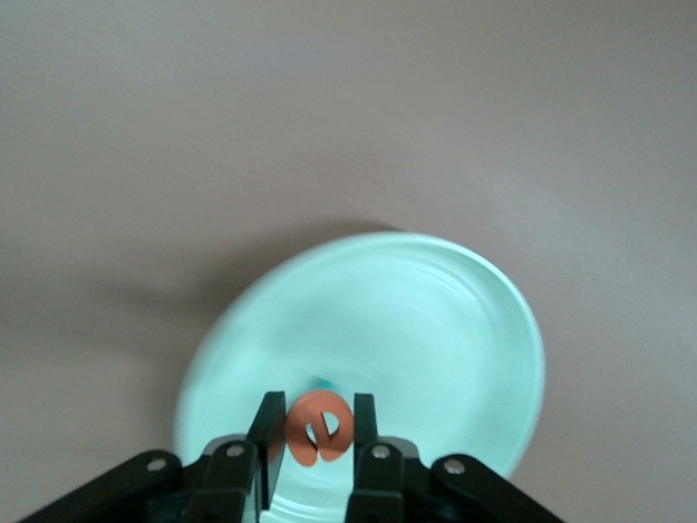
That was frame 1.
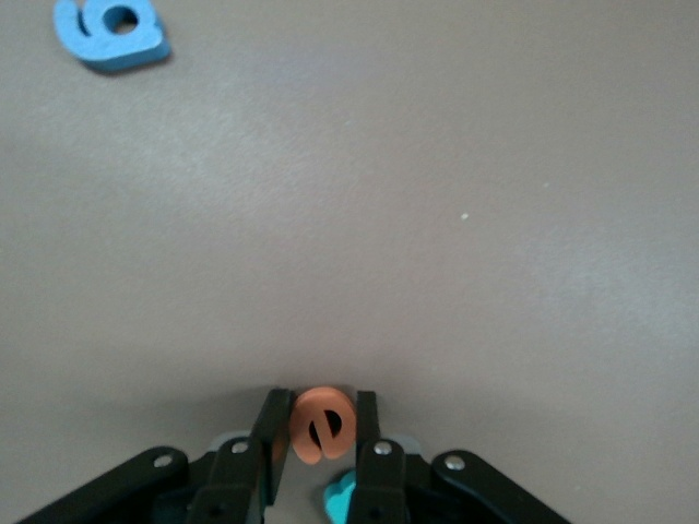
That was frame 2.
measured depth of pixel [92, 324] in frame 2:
15.4cm
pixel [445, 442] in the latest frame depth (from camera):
17.1cm
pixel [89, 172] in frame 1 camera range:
18.5cm
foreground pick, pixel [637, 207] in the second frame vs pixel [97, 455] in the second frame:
pixel [97, 455] in the second frame
